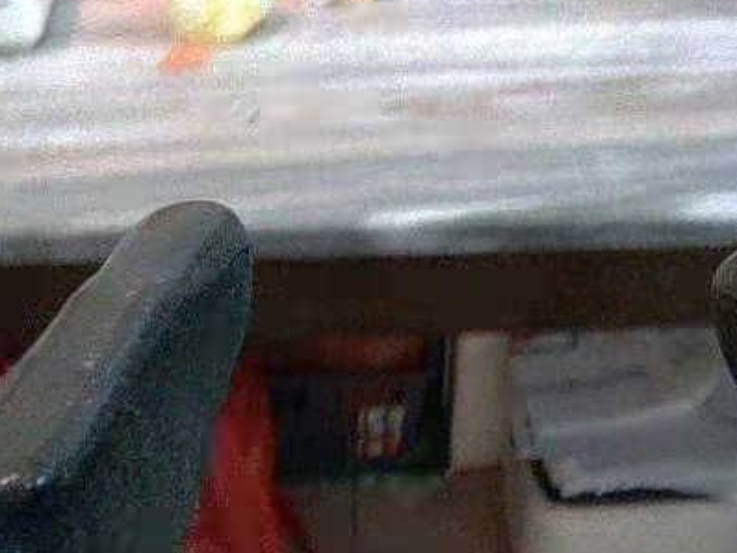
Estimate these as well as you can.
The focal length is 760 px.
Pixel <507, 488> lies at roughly 95.4 cm from the camera.
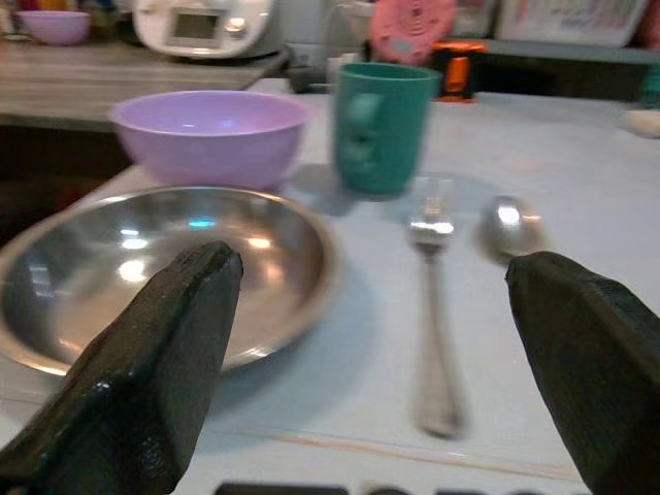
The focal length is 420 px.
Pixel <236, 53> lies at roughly 79.8 cm from the camera.
